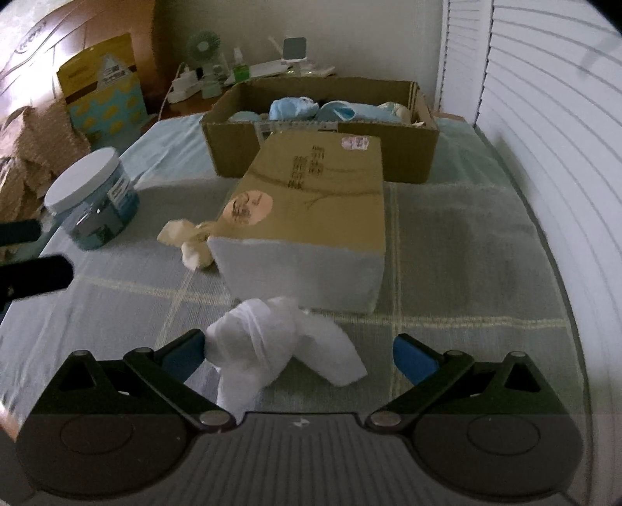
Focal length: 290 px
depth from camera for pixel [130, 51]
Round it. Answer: about 0.56 meters
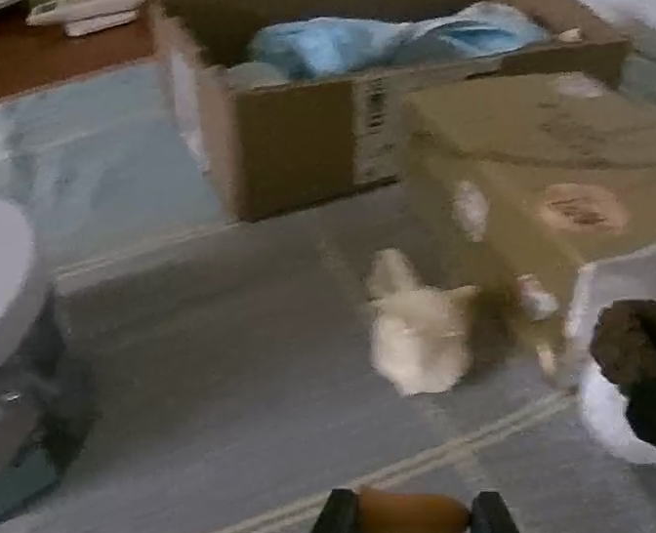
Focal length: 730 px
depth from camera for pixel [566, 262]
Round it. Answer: about 0.22 meters
